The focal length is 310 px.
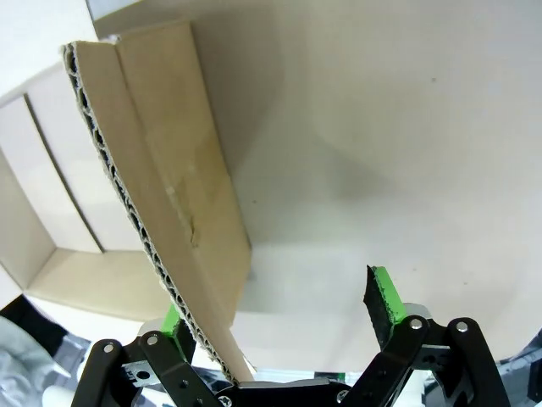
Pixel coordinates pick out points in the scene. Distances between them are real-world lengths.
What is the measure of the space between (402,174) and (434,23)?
5.12 inches

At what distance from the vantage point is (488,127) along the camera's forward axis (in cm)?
20.6

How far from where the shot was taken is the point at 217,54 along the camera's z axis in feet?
0.708

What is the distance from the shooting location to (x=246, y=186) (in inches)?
11.32

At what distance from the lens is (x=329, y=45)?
0.198 m

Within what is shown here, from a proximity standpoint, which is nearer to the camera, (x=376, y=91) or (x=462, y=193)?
(x=376, y=91)

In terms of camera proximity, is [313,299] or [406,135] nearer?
[406,135]

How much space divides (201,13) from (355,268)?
11.45 inches

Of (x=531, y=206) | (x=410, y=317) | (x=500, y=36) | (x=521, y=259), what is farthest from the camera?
(x=521, y=259)

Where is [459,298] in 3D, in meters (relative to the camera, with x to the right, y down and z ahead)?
(0.242, 0.114, 0.335)

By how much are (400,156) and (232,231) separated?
0.159m

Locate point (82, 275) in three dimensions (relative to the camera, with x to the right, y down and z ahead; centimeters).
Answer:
(-25.4, 8.8, 35.4)

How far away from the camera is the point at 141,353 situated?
9.5 centimetres

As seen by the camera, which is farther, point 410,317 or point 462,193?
point 462,193

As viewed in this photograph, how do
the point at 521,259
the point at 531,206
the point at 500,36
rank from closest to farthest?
the point at 500,36 < the point at 531,206 < the point at 521,259

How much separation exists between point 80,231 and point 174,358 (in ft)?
1.177

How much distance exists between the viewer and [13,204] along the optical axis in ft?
1.096

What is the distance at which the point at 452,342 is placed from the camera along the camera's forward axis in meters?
0.084

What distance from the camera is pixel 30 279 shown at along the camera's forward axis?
35.8cm

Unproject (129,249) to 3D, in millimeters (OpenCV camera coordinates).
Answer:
(-185, 51, 372)

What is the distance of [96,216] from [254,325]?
0.272m

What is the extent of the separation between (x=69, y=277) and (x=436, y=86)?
1.550 feet

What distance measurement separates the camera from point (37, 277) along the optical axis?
1.208 feet
